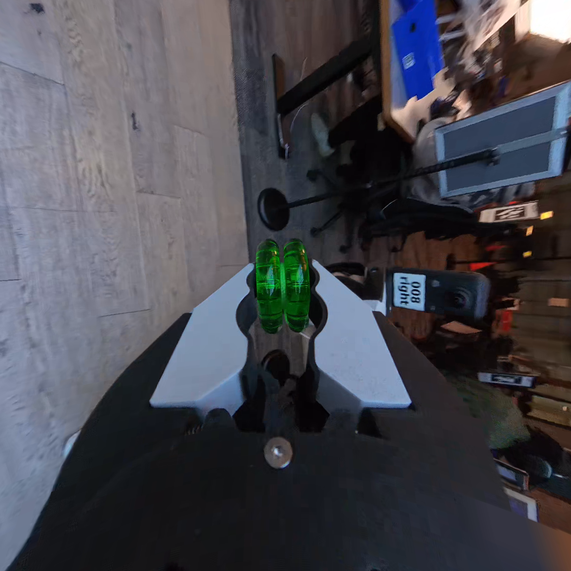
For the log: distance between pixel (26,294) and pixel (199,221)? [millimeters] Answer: 620
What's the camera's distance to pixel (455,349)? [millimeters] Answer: 1911
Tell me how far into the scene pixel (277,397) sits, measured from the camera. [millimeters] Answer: 1094
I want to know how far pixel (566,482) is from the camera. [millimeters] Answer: 1090
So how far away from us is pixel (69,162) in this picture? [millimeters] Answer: 768
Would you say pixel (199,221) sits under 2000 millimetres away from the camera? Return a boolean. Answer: true
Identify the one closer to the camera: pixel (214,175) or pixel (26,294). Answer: pixel (26,294)
